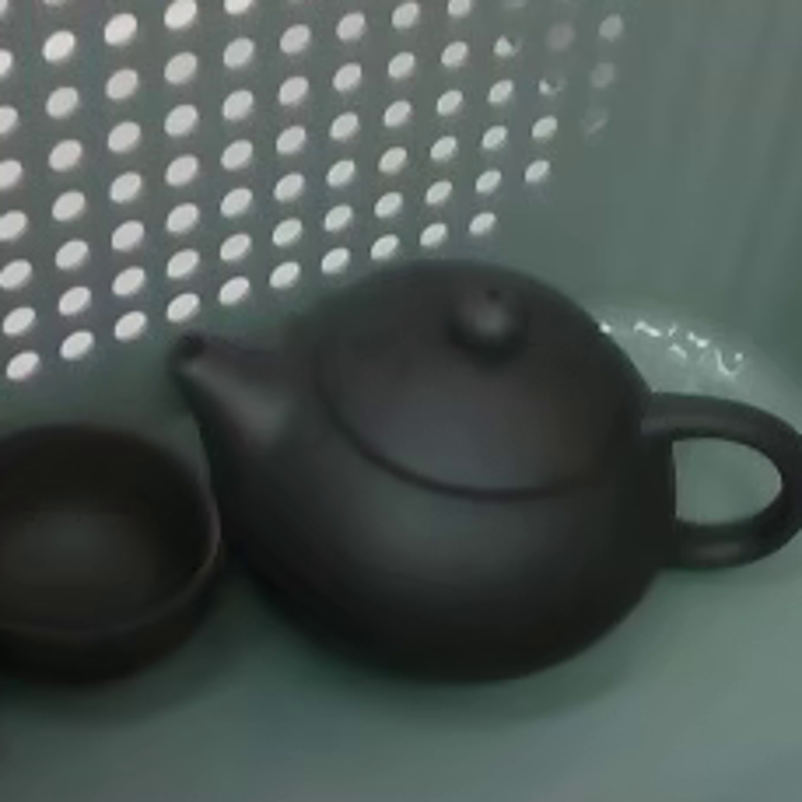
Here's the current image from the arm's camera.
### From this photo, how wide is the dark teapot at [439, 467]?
Roughly 0.080 meters.

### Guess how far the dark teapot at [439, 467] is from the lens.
Roughly 0.341 meters.

